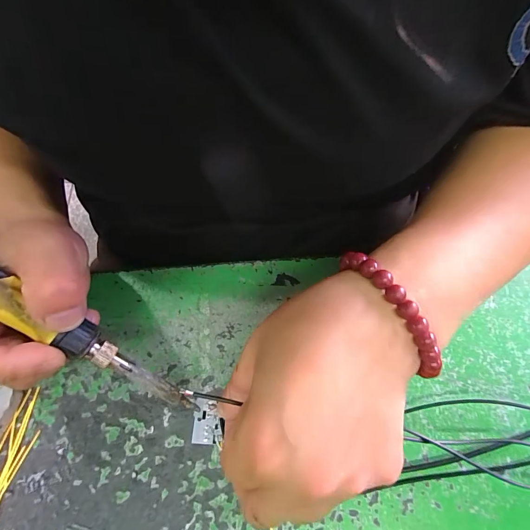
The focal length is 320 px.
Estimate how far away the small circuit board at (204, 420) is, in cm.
18.9
